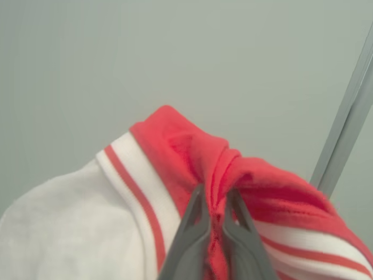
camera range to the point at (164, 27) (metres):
0.494
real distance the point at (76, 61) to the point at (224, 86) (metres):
0.276
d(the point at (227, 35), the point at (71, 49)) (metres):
0.281
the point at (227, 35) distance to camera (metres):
0.504
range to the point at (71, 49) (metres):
0.492
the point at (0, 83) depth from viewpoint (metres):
0.498
